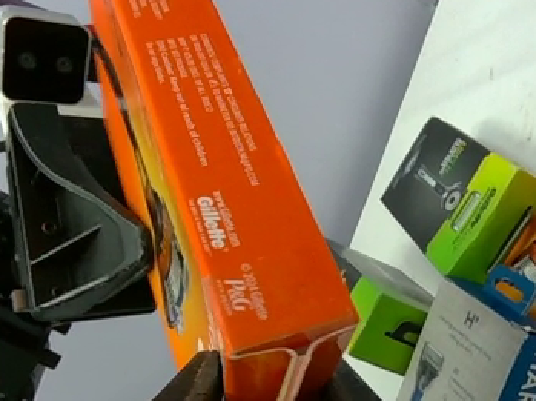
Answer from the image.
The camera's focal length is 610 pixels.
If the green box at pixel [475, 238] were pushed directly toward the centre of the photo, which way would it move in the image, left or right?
Left
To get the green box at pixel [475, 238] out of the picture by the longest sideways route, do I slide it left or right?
Left
